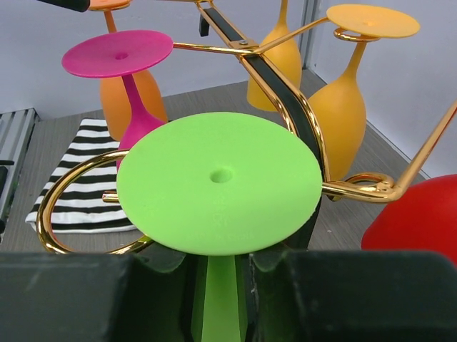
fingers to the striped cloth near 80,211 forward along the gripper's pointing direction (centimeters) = 15.8
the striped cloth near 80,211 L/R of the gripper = left
